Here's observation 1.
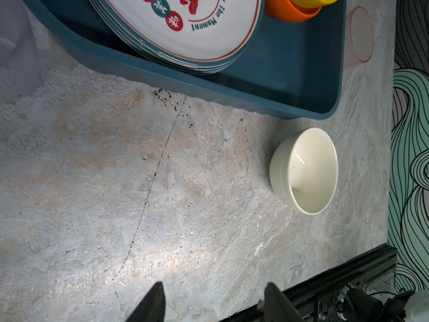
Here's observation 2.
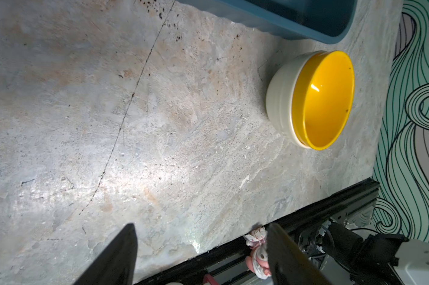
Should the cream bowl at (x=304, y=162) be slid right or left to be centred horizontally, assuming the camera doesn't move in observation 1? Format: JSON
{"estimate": "left"}

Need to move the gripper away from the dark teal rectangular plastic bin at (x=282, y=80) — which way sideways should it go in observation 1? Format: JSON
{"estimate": "left"}

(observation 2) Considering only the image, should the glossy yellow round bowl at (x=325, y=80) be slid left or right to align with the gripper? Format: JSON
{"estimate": "left"}

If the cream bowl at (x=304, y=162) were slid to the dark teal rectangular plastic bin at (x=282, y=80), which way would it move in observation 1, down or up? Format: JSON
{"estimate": "up"}

